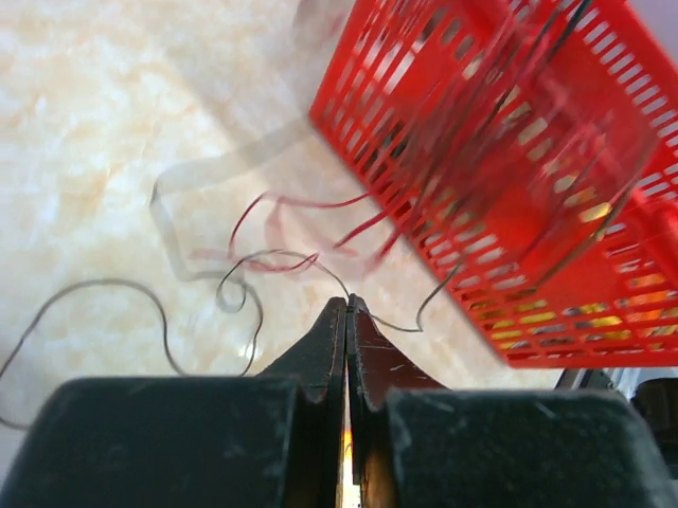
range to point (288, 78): 49 cm
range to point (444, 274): 46 cm
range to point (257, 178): 42 cm
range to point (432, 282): 48 cm
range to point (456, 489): 3 cm
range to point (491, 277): 42 cm
